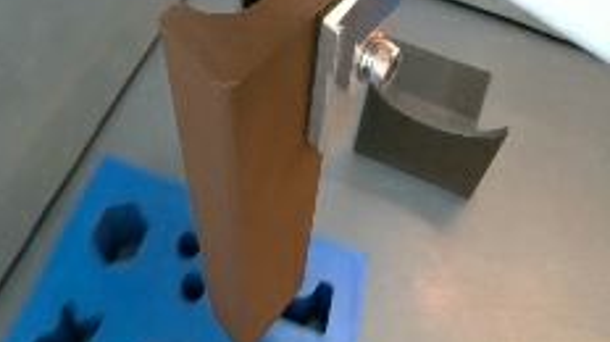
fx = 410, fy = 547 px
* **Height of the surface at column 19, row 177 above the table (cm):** 3.2
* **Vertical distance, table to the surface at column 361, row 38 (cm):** 24.9
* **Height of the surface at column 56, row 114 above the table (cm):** 3.6
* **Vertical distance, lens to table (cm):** 32.8
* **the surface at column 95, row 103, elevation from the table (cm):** 1.7
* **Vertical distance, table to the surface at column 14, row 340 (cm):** 4.9
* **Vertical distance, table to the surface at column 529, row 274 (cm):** 0.0
